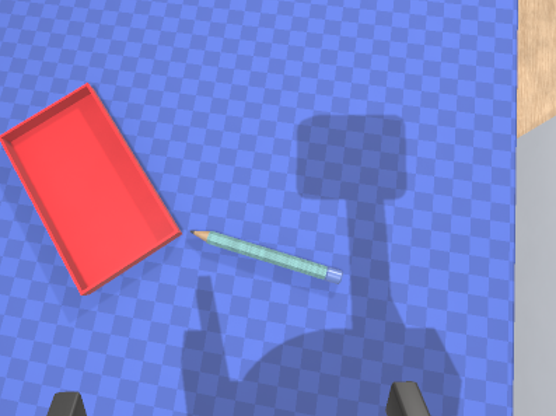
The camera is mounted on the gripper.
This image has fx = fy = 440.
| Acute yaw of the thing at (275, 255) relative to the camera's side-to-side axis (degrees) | 16 degrees |
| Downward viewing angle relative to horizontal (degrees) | 80 degrees |
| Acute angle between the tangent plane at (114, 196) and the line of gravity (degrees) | 90 degrees |
